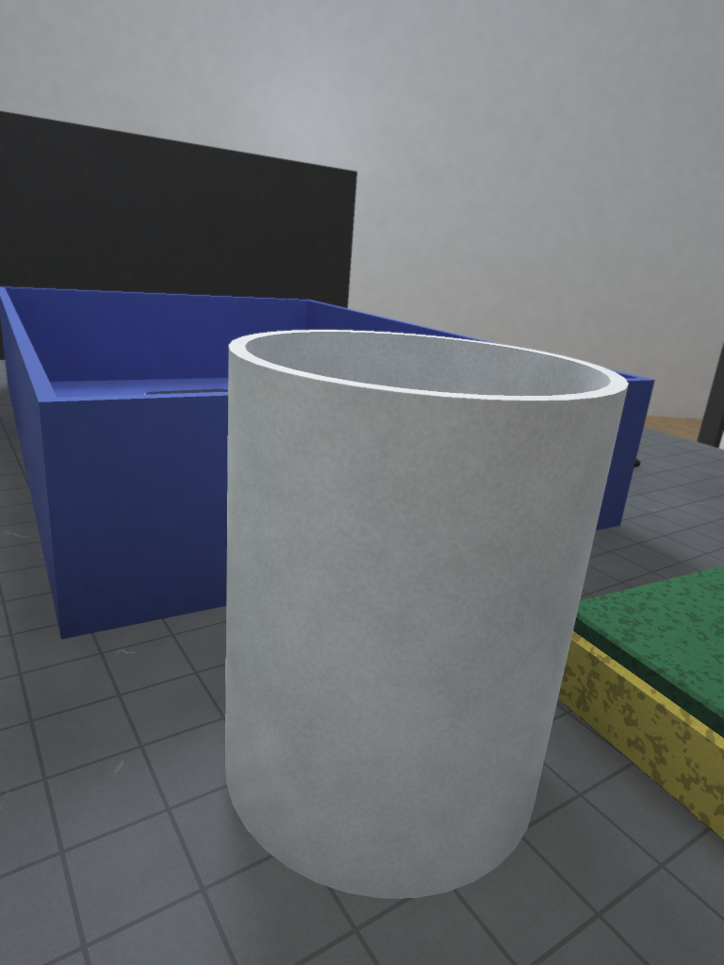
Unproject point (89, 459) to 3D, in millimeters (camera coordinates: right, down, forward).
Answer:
(-79, -7, 182)

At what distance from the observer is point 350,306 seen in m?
3.674

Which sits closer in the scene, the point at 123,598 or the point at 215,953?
the point at 215,953

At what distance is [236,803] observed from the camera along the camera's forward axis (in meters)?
0.141

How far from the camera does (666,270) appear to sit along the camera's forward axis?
3.708 meters

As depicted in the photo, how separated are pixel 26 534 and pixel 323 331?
0.177 meters

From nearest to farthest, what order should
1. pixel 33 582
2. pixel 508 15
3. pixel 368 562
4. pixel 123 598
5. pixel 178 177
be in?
pixel 368 562, pixel 123 598, pixel 33 582, pixel 178 177, pixel 508 15

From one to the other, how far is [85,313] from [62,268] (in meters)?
0.254

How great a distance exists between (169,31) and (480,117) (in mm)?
1640

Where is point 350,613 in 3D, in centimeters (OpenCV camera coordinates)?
(-0.2, 2.2, 10.6)

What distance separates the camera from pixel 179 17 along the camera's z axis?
3.150m

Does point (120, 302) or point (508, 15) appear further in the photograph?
point (508, 15)

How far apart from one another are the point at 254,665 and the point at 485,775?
0.159 feet

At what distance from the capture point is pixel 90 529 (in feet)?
0.621

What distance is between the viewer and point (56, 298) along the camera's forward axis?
0.494m

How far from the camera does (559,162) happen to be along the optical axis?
11.404 ft

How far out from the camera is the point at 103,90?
323.8cm
